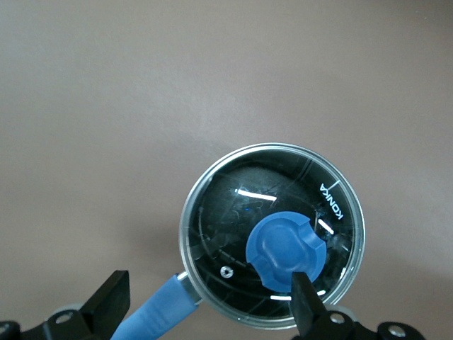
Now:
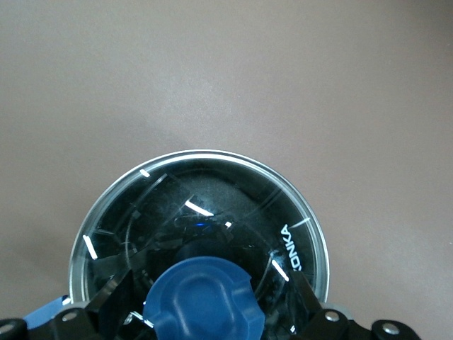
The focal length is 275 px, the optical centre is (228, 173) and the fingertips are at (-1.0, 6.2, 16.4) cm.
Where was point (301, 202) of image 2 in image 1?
[330, 167]
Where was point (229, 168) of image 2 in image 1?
[267, 155]
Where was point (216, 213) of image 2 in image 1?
[264, 192]
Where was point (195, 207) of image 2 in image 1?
[246, 193]
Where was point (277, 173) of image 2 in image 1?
[306, 148]
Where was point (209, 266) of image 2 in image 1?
[280, 218]
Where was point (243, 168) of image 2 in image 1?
[278, 152]
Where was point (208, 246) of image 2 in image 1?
[269, 213]
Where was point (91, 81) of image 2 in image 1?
[143, 118]
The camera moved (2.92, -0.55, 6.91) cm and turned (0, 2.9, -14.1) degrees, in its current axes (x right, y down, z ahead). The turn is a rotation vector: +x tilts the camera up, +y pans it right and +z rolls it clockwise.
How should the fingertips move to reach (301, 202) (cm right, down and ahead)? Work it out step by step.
Same point in image 1: (330, 167)
Lens distortion: small
Corrected for the turn = (330, 167) rotated by (0, -2.9, 14.1) degrees = (313, 190)
Shift in x = 313 - 301 = 12 px
Pixels from centre = 313 - 228 = 85 px
Depth = (focal length * move right - pixels from centre * move ahead) / shift = (275 * 2.92 - 85 * 6.91) / 12 = (803 - 587.35) / 12 = 215.65 / 12 = 18.0 cm
Right of the camera = (x - centre x) * depth / focal length = (301 - 228) * 18.0 / 275 = 4.8 cm
Down from the camera = (y - centre y) * depth / focal length = (202 - 173) * 18.0 / 275 = 1.9 cm
From the fingertips = (right, down, depth) - fingertips = (4.8, 1.9, 18.0) - (-1.0, 6.2, 16.4) = (5.8, -4.3, 1.6) cm
Between the fingers? no
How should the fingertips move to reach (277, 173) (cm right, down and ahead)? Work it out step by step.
Same point in image 1: (306, 148)
Lens distortion: small
Corrected for the turn = (306, 148) rotated by (0, -2.9, 14.1) degrees = (295, 166)
Shift in x = 295 - 277 = 18 px
Pixels from centre = 295 - 228 = 67 px
Depth = (focal length * move right - pixels from centre * move ahead) / shift = (275 * 2.92 - 67 * 6.91) / 18 = (803 - 462.97) / 18 = 340.03 / 18 = 18.9 cm
Right of the camera = (x - centre x) * depth / focal length = (277 - 228) * 18.9 / 275 = 3.4 cm
Down from the camera = (y - centre y) * depth / focal length = (173 - 173) * 18.9 / 275 = 0.0 cm
From the fingertips = (right, down, depth) - fingertips = (3.4, 0.0, 18.9) - (-1.0, 6.2, 16.4) = (4.4, -6.2, 2.5) cm
Between the fingers? no
